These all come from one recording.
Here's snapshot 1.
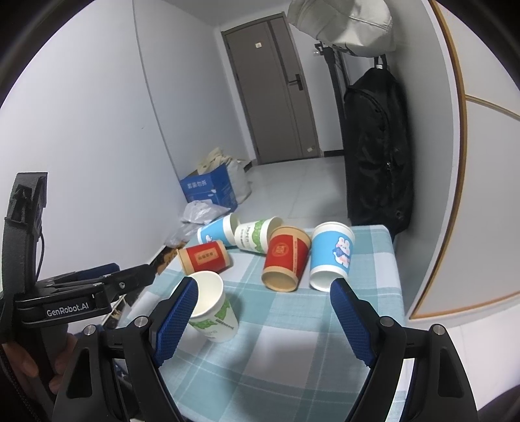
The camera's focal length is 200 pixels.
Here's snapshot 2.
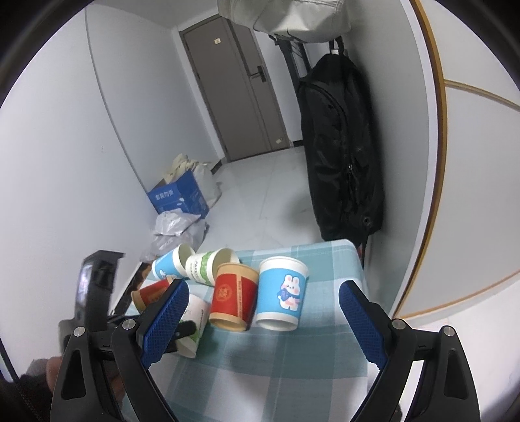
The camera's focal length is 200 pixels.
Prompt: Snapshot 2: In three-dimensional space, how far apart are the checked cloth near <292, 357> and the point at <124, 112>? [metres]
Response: ~1.722 m

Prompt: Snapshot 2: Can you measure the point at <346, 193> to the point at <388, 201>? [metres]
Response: ~0.101 m

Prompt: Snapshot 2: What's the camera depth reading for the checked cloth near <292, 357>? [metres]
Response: ~0.212 m

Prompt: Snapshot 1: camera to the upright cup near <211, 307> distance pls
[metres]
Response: ~0.197 m

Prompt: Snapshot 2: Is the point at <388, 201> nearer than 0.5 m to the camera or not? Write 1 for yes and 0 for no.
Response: 1

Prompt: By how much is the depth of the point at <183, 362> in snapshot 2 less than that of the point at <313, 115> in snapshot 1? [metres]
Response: 1.941 m

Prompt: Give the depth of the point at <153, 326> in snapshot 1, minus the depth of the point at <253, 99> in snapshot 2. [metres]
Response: -2.026 m

